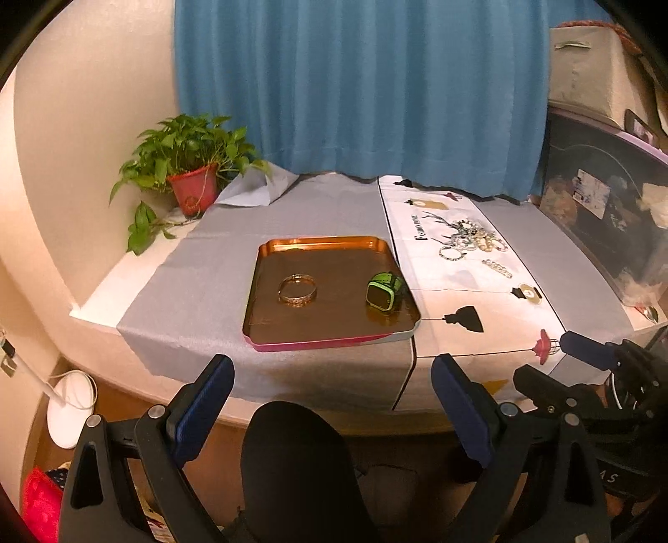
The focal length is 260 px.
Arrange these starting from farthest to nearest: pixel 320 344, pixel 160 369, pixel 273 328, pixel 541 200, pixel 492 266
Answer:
pixel 541 200
pixel 492 266
pixel 160 369
pixel 273 328
pixel 320 344

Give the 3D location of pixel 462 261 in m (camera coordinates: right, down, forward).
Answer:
(0.267, -0.045, 0.480)

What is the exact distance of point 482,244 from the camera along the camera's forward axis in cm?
53.4

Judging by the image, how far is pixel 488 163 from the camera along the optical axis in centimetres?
64.8

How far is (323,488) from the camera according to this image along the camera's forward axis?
20.3 centimetres

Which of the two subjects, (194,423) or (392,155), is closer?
(194,423)

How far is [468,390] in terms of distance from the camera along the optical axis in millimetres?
80

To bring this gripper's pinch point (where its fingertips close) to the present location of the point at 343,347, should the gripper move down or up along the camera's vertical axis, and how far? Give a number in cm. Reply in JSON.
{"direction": "down", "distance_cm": 4.9}

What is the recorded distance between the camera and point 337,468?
0.228m

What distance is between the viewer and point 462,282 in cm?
42.8

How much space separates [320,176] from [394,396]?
29.50 inches

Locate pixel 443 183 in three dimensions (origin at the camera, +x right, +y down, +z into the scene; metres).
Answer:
(0.368, -0.331, 0.750)

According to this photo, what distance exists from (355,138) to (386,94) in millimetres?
184

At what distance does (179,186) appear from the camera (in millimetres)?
566

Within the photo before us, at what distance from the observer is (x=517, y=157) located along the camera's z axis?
0.645 meters

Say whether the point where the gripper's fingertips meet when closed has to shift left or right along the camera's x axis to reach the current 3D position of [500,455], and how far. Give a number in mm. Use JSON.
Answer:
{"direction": "right", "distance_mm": 47}

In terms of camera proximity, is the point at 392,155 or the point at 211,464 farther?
the point at 392,155

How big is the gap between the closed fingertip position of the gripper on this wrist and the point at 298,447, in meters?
0.184

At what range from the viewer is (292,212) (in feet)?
2.120

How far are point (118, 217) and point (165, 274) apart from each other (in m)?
0.262

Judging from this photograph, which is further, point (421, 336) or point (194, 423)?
point (421, 336)

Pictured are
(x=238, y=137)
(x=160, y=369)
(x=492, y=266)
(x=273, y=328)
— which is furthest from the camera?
(x=238, y=137)

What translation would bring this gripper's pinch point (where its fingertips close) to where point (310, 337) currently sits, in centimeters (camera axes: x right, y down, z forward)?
(-3.0, 3.9, 21.7)

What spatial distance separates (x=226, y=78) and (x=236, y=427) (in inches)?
44.09

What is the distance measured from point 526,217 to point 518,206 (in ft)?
0.331

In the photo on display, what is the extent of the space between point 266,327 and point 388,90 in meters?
0.754

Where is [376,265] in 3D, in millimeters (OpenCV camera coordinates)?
(81, -34, 470)
